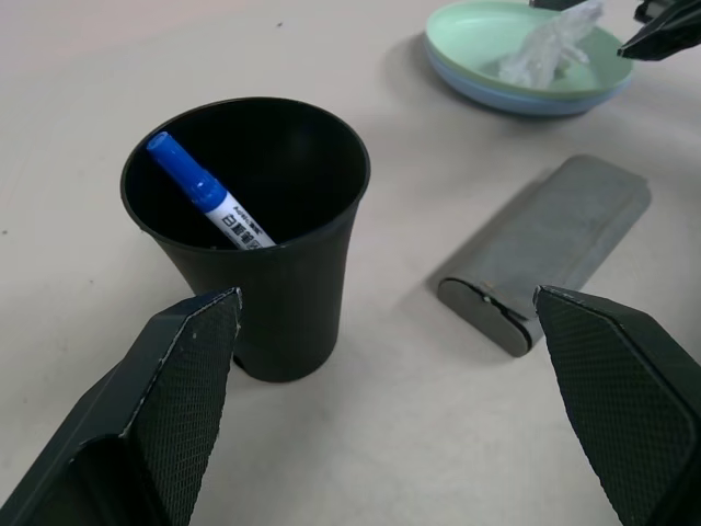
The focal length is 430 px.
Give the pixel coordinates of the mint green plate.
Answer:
(482, 32)

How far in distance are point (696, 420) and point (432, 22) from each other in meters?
0.463

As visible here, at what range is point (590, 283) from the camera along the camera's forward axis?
0.880ft

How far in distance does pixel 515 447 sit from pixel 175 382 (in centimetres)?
18.8

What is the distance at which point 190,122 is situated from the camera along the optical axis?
18.2 centimetres

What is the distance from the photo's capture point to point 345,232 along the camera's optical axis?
16.1 centimetres

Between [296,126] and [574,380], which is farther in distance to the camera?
[296,126]

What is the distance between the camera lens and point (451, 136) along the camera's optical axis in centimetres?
35.8

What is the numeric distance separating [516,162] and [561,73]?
13.4 centimetres

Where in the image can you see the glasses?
(548, 241)

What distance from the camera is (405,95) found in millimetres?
396

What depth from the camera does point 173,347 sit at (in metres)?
0.068

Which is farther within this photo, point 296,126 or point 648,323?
point 296,126

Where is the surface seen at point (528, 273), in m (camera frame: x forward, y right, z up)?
(0.237, 0.098, -0.005)

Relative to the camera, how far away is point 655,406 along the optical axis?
63mm

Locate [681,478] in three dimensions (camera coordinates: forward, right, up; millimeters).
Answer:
(59, 46, -29)

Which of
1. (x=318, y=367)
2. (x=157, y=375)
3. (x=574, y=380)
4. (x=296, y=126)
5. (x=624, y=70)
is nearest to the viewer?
(x=157, y=375)

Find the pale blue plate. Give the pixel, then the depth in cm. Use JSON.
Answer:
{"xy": [516, 101], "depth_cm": 35.6}

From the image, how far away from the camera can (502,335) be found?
0.233 m

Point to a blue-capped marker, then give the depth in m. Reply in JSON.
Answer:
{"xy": [207, 197], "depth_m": 0.165}
